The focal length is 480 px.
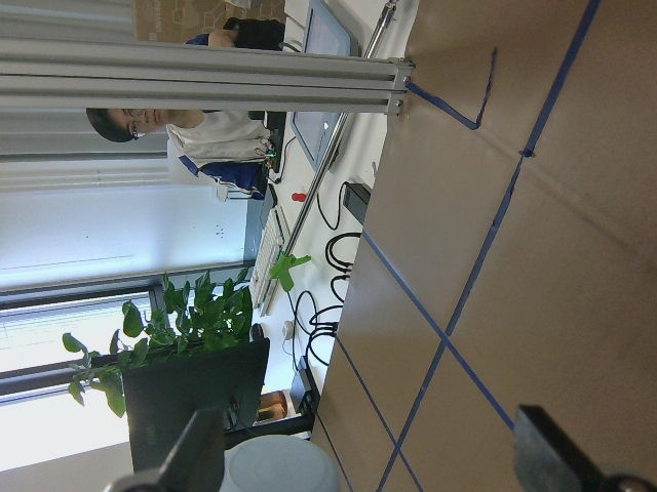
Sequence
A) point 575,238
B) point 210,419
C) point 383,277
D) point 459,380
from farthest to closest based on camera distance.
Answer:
point 383,277 → point 459,380 → point 575,238 → point 210,419

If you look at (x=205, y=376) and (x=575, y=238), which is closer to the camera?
(x=575, y=238)

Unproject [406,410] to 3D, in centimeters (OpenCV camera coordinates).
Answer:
(11.0, 24.1, 70.0)

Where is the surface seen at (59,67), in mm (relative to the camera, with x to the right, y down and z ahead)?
(-249, -164, 435)

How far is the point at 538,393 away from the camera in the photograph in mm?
468

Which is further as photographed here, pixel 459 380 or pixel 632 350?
pixel 459 380

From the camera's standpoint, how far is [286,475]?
0.218 m

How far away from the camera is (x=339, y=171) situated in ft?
3.202

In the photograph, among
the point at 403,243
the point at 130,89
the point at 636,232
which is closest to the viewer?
the point at 636,232

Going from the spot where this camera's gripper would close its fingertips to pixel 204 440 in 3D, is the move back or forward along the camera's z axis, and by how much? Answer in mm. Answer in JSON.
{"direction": "back", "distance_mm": 35}

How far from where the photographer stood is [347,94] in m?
0.570

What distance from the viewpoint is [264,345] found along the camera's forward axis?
1.079m

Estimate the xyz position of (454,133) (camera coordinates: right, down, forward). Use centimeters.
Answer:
(14.0, -12.7, 53.9)

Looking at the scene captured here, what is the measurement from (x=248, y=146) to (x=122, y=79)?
3.838 ft

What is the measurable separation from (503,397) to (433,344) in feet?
0.406

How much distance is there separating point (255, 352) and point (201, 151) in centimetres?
82.0

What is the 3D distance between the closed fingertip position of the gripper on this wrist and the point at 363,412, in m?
0.706

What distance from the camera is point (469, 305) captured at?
1.792ft

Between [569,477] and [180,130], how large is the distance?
1.628 meters

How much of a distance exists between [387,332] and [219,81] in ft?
1.409

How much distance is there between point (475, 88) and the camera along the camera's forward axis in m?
0.502

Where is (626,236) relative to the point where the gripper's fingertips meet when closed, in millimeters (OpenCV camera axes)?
(218, -65, 210)

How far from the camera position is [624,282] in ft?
1.232

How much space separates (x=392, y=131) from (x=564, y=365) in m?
0.366

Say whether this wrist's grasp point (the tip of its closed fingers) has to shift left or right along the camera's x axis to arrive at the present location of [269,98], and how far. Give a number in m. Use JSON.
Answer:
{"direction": "left", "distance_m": 0.080}

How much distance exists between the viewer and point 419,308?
64.1cm

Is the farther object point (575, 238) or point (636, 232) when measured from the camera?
point (575, 238)
